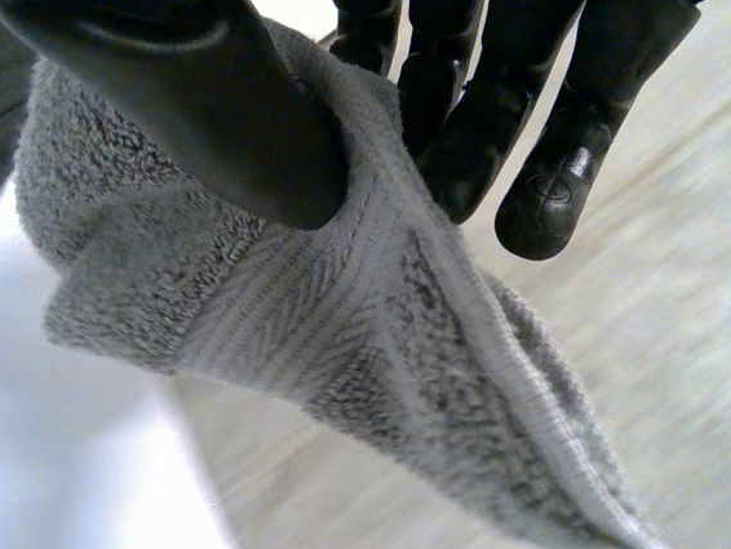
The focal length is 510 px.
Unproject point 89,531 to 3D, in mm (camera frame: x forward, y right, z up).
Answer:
(496, -265, -247)

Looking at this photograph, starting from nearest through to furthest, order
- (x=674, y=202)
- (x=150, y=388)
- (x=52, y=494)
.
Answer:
1. (x=52, y=494)
2. (x=674, y=202)
3. (x=150, y=388)

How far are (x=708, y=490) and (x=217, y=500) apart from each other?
54.5 centimetres

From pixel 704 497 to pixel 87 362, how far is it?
0.72 metres

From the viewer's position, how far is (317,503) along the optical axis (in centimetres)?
60.1

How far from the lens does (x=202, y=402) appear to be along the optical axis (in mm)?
703

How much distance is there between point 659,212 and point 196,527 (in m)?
0.68

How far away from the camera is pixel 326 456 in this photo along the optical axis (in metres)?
0.62

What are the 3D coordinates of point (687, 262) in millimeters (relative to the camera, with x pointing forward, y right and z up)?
(573, 371, 13)

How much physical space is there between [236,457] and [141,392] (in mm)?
180

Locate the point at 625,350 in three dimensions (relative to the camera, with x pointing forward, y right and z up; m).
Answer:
(0.558, 0.289, -0.085)

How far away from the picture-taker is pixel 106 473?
0.57 meters

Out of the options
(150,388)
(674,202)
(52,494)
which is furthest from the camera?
(150,388)

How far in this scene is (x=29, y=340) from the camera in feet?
1.98

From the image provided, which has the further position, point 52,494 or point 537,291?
point 537,291

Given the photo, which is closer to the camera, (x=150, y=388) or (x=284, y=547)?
(x=284, y=547)

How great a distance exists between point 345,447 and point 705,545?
376mm

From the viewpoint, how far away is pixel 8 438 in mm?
489

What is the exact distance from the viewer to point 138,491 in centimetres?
58.7

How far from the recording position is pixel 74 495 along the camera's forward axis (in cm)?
51.1

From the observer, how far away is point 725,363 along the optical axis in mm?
524

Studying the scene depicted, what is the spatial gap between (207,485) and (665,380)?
21.91 inches
